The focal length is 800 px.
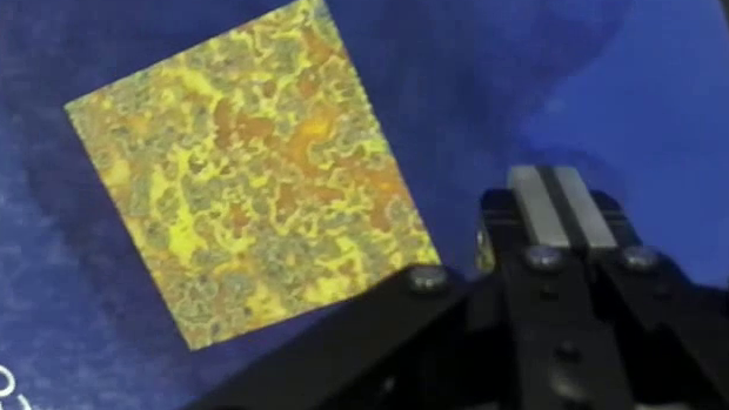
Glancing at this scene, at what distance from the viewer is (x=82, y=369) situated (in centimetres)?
23.4

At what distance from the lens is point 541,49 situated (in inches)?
7.04

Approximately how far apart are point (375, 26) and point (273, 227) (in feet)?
0.193

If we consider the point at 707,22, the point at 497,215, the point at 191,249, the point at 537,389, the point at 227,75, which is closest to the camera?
the point at 537,389

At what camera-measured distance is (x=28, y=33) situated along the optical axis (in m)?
0.199

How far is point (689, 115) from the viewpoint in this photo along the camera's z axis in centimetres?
17.9

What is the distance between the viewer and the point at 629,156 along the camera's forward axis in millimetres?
184

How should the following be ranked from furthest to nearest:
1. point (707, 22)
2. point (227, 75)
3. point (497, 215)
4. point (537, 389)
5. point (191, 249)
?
point (191, 249) → point (227, 75) → point (707, 22) → point (497, 215) → point (537, 389)

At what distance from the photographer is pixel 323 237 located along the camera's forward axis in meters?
0.206

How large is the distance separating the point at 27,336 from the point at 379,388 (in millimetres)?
161

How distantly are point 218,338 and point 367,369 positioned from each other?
0.420ft

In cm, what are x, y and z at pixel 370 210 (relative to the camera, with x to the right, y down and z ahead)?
(0.2, 0.1, 20.1)

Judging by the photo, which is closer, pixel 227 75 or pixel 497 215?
pixel 497 215

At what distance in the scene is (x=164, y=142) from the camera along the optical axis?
204mm

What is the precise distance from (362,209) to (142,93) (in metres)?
0.062

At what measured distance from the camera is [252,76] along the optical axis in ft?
0.636

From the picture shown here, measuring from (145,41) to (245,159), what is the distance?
3.8 centimetres

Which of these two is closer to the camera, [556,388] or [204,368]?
[556,388]

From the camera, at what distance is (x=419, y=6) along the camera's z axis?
180mm

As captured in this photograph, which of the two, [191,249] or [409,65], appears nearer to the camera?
[409,65]

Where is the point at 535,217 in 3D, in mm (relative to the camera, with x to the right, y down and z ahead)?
(30, 2, 141)

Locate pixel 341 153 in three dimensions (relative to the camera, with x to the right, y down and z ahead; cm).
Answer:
(-0.6, -1.3, 19.7)

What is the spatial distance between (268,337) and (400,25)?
0.301 ft
